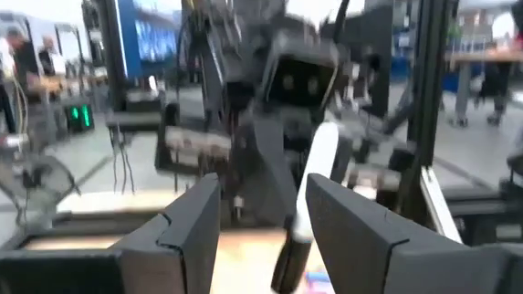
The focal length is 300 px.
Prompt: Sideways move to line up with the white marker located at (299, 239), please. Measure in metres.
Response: right: 0.020 m

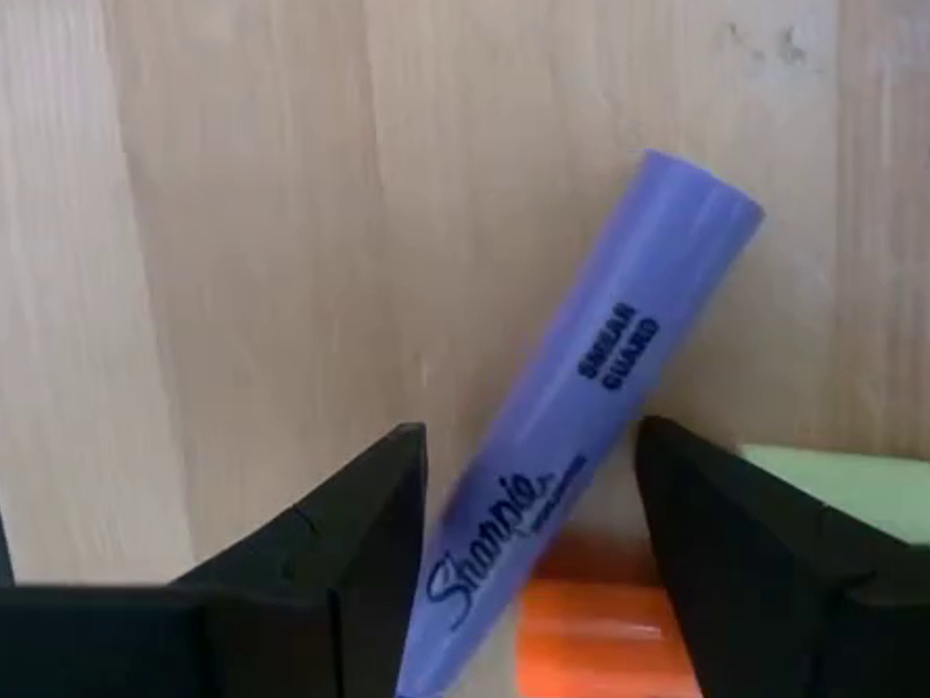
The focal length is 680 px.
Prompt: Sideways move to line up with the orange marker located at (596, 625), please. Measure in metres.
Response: right: 0.010 m

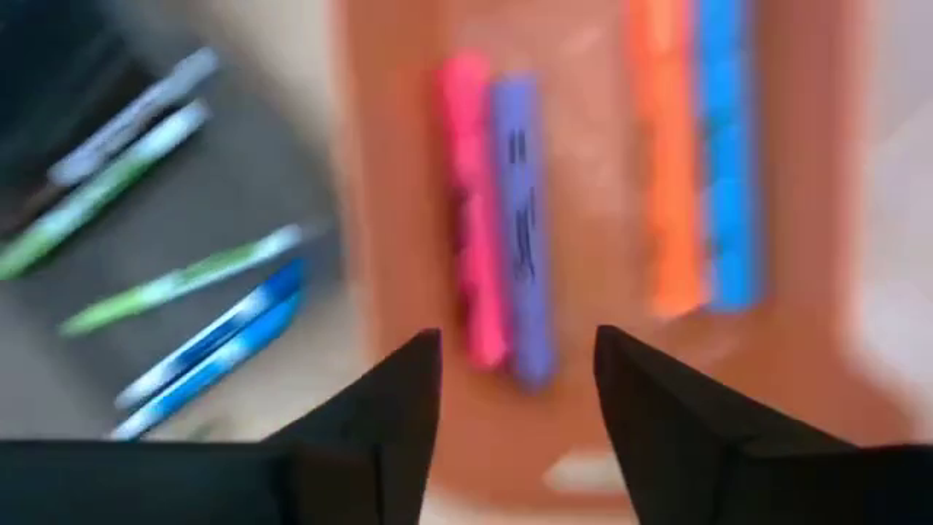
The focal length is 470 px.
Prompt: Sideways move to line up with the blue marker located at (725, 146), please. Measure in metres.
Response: right: 0.089 m

